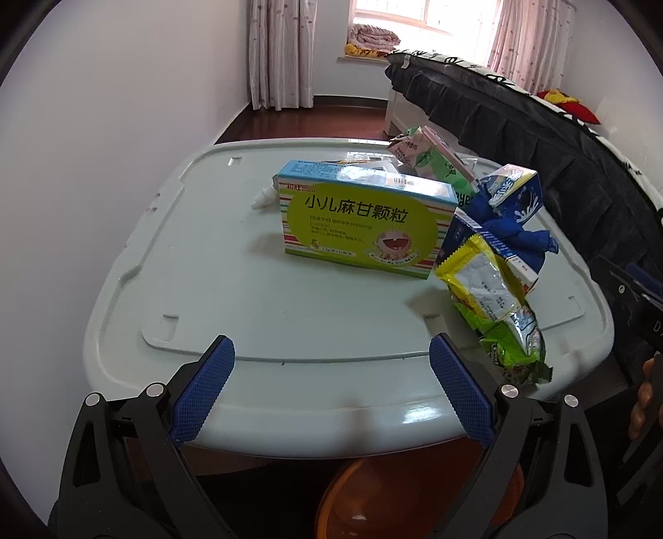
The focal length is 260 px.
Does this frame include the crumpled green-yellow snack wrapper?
Yep
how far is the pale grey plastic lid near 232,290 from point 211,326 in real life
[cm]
3.8 cm
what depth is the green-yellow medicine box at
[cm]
20.4 cm
